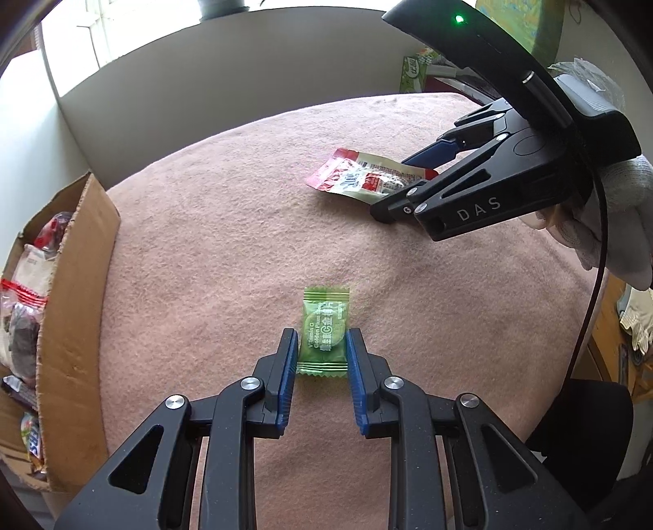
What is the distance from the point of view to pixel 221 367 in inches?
4.80

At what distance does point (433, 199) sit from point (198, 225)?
0.547ft

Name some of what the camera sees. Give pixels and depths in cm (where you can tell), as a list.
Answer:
- pink-clothed table (229,228): 17.7 cm
- green carton (414,71): 65.2 cm
- pouch (363,177): 18.6 cm
- cardboard box (69,310)
- small green candy packet (325,329): 12.1 cm

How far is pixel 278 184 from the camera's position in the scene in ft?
0.658

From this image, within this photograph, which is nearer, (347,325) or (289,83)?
(347,325)

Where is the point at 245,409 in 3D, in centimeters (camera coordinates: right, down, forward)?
(-2.4, 4.3, 6.7)

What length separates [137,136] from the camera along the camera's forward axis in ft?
1.561

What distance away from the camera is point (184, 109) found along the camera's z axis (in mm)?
502

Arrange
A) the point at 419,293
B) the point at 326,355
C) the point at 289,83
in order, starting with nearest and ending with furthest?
the point at 326,355, the point at 419,293, the point at 289,83

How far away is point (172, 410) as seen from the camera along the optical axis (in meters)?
0.060

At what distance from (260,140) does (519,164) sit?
0.825 ft

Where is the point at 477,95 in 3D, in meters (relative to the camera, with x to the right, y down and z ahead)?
(0.568, -0.641, 0.616)

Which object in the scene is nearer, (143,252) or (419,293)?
(419,293)

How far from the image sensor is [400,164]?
187mm

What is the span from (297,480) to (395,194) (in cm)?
17.1

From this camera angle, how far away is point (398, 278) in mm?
148

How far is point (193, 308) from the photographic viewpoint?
0.465 feet

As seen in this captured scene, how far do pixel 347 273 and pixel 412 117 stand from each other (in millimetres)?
266
